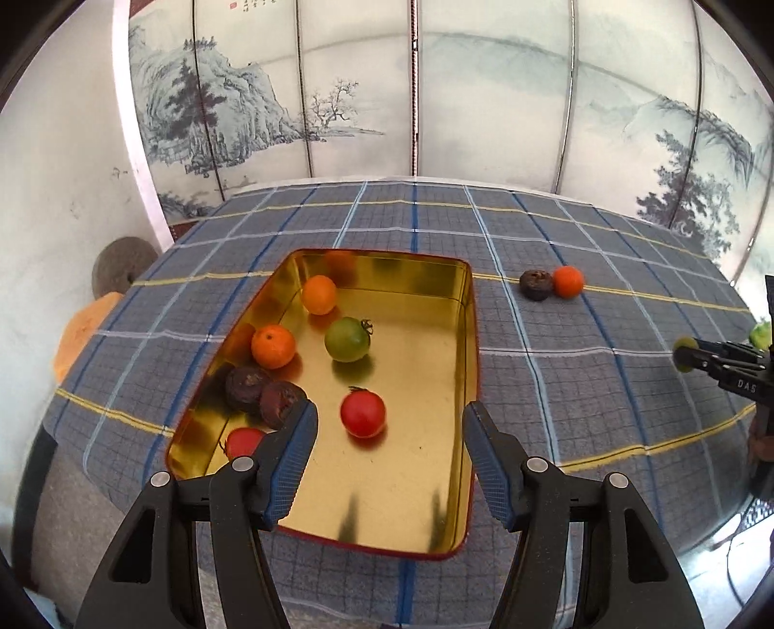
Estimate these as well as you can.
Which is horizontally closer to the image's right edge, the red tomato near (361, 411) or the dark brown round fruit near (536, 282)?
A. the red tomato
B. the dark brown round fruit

B.

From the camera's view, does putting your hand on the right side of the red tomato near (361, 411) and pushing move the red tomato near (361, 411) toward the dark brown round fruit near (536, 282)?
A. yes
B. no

B.

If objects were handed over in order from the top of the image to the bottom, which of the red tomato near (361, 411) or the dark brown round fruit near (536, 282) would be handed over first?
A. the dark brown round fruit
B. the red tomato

A.

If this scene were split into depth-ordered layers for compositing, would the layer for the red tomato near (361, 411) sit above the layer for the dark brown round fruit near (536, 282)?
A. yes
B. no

A.

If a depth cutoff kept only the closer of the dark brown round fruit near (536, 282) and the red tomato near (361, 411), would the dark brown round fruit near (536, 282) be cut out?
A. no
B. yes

B.

